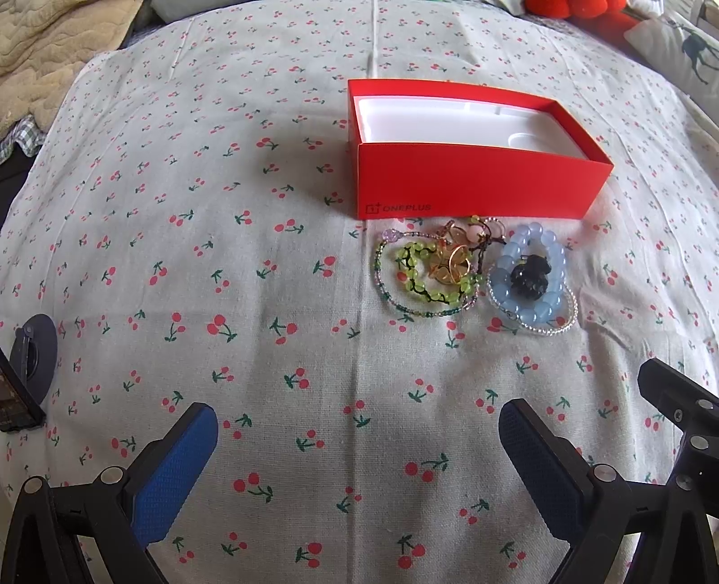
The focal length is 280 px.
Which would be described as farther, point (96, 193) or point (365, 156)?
point (96, 193)

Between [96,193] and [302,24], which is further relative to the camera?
[302,24]

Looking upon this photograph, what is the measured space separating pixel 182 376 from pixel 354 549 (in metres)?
0.12

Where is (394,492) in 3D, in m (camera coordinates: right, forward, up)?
(0.015, 0.128, -0.084)

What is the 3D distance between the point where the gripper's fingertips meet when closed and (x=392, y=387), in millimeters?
27

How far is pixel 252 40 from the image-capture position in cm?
34.4

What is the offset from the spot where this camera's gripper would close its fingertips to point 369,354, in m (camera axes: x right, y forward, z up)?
(0.005, 0.030, 0.009)

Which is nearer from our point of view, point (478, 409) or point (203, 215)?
point (478, 409)

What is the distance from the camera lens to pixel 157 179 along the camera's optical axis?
227mm

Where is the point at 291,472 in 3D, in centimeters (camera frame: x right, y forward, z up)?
(-3.1, 13.2, -7.6)

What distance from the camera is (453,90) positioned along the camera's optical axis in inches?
8.24

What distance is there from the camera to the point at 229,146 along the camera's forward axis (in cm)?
23.7

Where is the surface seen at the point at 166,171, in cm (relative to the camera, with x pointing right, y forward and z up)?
(-16.4, 23.0, 11.0)

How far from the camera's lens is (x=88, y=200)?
22.7 cm

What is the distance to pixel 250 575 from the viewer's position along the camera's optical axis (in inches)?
4.18

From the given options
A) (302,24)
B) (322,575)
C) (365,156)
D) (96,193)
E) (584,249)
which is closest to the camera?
(322,575)

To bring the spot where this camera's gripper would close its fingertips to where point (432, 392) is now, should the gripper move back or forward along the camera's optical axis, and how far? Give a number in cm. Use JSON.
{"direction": "forward", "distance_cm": 1.9}

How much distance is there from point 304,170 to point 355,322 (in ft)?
0.41

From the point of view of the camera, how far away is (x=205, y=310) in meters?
0.17

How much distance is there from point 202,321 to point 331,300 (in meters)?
0.07

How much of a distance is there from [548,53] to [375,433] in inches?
22.38

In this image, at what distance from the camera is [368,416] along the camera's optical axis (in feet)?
0.47

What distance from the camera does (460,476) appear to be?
129 millimetres

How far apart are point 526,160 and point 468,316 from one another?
101mm

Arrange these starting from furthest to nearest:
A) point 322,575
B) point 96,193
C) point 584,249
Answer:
point 96,193
point 584,249
point 322,575

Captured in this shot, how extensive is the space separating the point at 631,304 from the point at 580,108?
0.956 ft

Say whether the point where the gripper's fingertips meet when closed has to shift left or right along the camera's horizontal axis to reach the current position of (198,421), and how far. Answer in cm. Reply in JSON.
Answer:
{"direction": "left", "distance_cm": 5.1}
